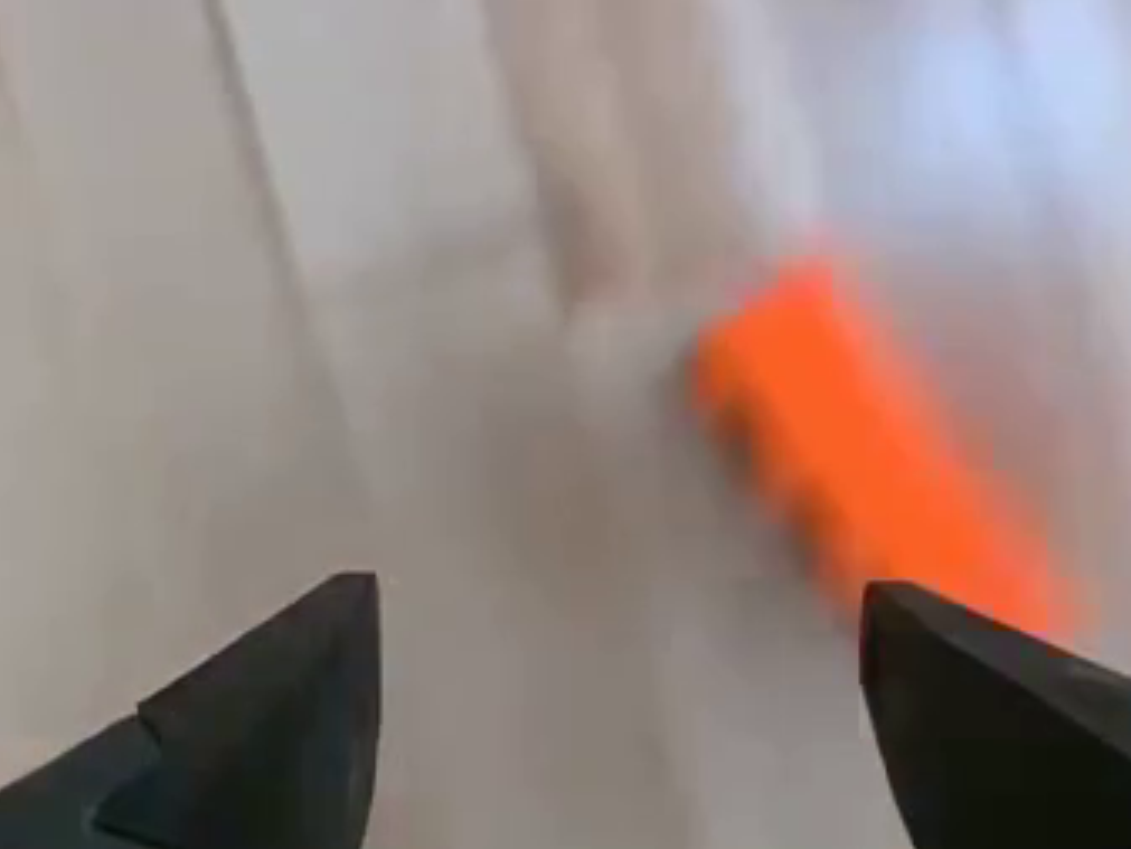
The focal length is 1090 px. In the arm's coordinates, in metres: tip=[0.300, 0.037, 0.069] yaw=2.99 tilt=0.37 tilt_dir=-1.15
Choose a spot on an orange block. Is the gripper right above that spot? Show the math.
Orange block: at (880, 464)
Where the gripper would land: (678, 526)
Error right in the picture ≈ 0.032 m
Error up in the picture ≈ 0.010 m
Picture right, in the arm's axes = (cos(yaw), sin(yaw)) = (cos(2.99), sin(2.99)) = (-0.989, 0.151)
Picture up, in the arm's axes = (-sin(yaw), cos(yaw)) = (-0.151, -0.989)
Move = error right * picture right + error up * picture up = 0.032 * (-0.989, 0.151) + 0.010 * (-0.151, -0.989) = (-0.033, -0.005) m
New position = tip + move = (0.300, 0.037) + (-0.033, -0.005) = (0.267, 0.032) m
Distance to move = sqrt((-0.033)^2 + (-0.005)^2) = 0.033 m
Lined up (within 0.02 m)? 0.033 >= 0.02, so no
